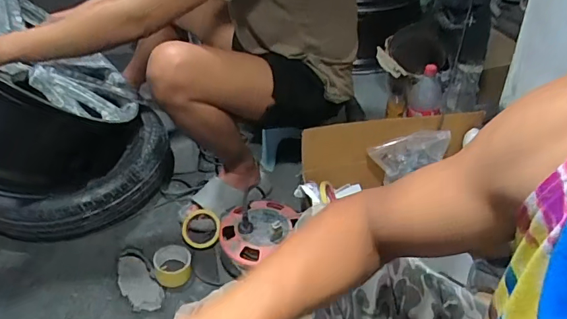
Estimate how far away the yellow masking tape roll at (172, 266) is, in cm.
105.9
